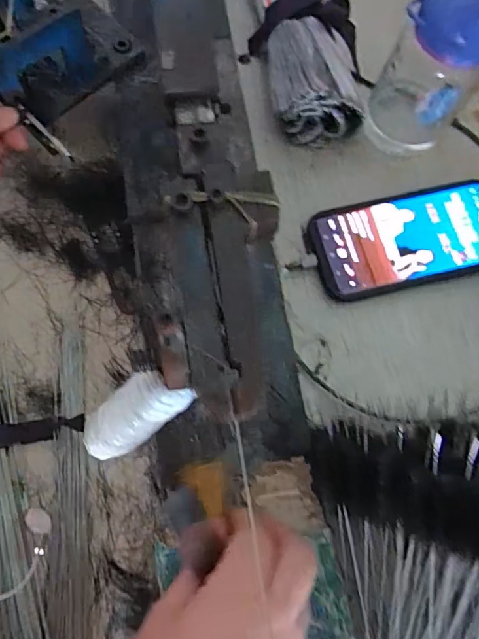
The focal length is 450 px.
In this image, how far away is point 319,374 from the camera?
0.35 meters

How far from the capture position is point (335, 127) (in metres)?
0.39

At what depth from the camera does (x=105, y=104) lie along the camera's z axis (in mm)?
397

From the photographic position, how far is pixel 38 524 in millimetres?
307

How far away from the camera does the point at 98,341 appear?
1.148 feet

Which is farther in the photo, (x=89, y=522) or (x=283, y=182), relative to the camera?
(x=283, y=182)

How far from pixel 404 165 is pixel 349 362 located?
0.18m

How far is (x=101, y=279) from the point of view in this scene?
363mm

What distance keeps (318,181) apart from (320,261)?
3.22 inches

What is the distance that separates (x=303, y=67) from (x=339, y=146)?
0.238 feet

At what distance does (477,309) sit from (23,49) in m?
0.38

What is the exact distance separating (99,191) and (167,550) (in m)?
0.28

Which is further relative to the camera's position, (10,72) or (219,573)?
(10,72)

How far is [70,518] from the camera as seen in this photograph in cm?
31.9

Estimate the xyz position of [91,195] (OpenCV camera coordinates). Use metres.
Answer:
(-0.127, -0.107, 0.379)

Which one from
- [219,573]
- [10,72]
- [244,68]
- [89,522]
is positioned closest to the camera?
[219,573]

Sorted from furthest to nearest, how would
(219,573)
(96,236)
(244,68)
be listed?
1. (244,68)
2. (96,236)
3. (219,573)

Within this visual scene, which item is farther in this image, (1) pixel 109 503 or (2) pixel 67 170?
(2) pixel 67 170

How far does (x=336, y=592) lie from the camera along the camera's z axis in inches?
11.03

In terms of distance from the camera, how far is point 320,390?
13.64 inches

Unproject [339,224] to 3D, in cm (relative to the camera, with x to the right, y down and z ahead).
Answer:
(8.3, -8.0, 37.5)

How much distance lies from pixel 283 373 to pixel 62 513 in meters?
0.18

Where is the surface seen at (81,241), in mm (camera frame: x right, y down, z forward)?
(-130, -64, 366)
